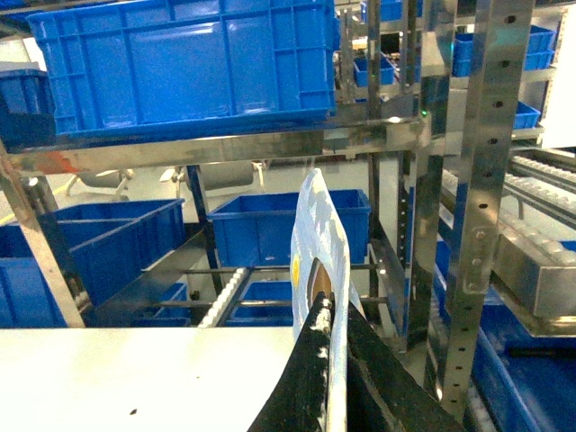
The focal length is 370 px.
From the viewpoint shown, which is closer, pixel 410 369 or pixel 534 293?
pixel 534 293

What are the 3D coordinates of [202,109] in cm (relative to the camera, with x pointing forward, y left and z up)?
(51.2, 13.6, 16.1)

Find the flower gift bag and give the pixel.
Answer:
[318, 235]

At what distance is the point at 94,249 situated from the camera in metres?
0.876

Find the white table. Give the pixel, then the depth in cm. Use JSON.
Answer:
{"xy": [135, 379], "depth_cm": 59.1}

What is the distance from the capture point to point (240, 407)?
523 mm

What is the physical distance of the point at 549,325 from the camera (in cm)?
50.6

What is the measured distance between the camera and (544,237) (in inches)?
22.65

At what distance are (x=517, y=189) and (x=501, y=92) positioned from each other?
0.566m

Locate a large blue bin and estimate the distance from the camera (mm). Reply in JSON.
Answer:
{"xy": [189, 64], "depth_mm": 496}

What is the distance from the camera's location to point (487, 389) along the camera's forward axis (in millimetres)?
890

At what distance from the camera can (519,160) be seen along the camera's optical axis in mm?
1163

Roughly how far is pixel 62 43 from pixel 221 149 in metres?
0.262

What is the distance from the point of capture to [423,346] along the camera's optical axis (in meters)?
0.704

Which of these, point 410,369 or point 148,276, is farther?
point 148,276

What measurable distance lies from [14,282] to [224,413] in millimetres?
575

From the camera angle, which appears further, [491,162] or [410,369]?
[410,369]

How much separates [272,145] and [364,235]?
1.970 feet

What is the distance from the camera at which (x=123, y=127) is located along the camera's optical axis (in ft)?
1.723

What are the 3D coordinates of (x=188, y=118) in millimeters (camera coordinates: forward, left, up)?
(517, 157, 150)
